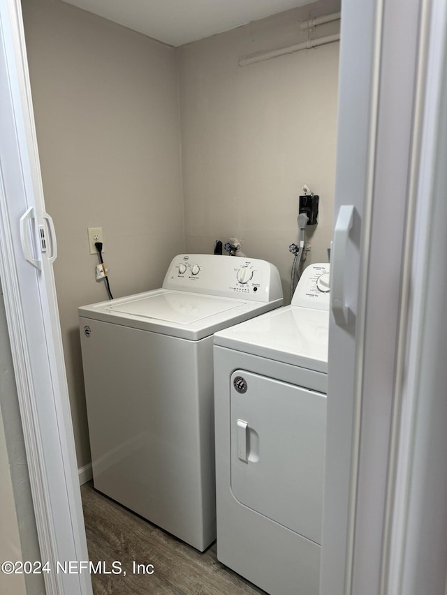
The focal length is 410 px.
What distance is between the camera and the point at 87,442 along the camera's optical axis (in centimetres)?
205

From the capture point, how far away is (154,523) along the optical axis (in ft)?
5.76

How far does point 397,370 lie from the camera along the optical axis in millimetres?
533

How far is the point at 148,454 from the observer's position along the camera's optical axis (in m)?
1.70

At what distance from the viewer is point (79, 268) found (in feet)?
6.30

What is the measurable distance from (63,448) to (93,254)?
42.6 inches

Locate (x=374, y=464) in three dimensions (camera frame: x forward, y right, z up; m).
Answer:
(0.56, 0.21, -0.23)

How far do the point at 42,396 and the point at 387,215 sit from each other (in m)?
0.99

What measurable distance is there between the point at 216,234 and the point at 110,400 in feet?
3.44

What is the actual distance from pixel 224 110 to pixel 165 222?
670 millimetres

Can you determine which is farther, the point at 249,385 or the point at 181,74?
the point at 181,74

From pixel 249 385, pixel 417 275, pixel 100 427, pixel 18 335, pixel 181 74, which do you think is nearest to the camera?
pixel 417 275

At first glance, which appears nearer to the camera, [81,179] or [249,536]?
[249,536]

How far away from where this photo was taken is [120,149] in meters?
2.04

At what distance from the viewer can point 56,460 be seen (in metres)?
1.13

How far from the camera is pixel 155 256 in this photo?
2.28 metres

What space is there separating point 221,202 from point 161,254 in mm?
443

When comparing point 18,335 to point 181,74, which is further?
point 181,74

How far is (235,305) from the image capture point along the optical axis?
71.3 inches

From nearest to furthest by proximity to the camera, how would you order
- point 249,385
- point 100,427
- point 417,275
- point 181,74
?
point 417,275 < point 249,385 < point 100,427 < point 181,74

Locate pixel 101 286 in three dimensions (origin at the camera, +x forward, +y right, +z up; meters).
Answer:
(2.03, -0.61, 0.06)

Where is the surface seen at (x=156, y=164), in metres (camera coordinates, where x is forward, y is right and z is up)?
(2.22, -0.36, 0.73)

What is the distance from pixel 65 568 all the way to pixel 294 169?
1.77 metres
